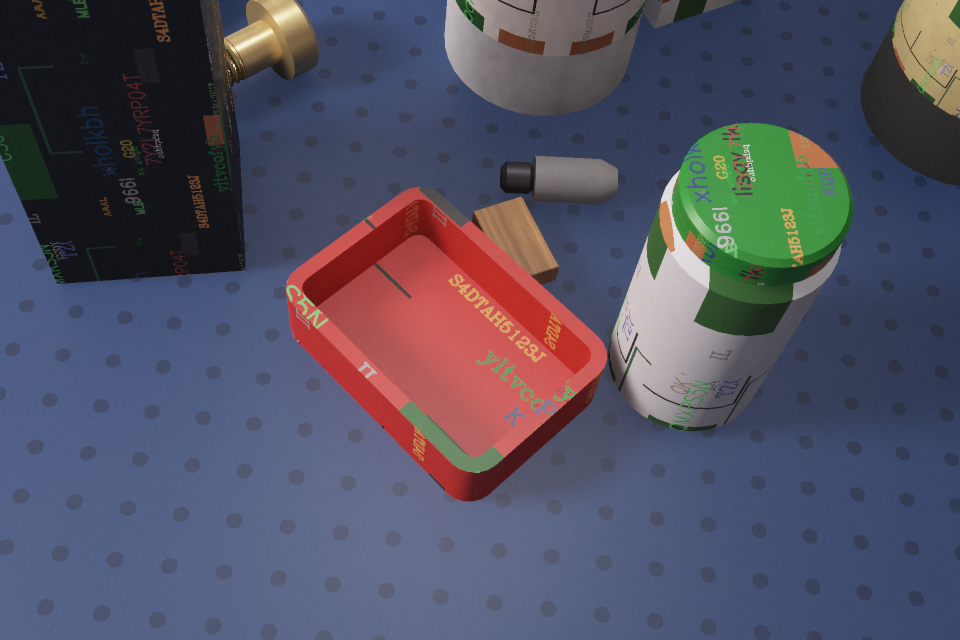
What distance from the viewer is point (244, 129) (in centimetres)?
52.9

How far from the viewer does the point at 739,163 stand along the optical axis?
0.383 m

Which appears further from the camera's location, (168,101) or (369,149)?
(369,149)

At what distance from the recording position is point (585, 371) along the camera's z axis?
45.0 cm

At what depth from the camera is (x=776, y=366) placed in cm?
49.1

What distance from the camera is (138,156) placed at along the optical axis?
1.376 ft

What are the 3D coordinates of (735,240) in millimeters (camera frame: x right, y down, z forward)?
(78, -24, 369)

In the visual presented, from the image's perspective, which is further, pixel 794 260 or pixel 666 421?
pixel 666 421

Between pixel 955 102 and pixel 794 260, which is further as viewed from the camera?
pixel 955 102

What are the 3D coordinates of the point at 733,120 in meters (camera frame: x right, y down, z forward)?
(0.117, -0.092, 0.554)

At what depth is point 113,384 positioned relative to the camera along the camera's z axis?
464 mm

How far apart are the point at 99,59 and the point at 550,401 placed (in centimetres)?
19.5

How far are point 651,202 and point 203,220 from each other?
194 millimetres

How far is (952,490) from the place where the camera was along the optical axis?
18.52 inches

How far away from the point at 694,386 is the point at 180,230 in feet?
0.666

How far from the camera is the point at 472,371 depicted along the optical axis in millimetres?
476

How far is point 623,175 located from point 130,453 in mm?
240
